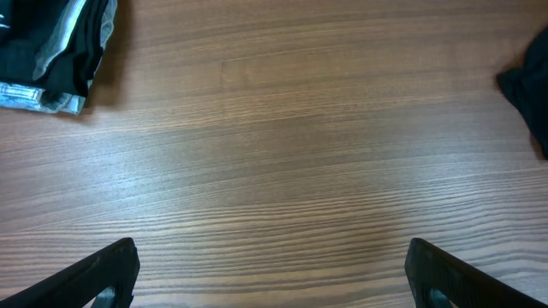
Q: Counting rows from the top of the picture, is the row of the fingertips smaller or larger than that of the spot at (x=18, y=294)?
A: smaller
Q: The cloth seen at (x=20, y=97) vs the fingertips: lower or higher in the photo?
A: higher
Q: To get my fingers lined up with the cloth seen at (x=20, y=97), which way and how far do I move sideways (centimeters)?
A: left 32
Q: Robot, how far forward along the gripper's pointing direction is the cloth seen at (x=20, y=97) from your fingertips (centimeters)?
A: 27
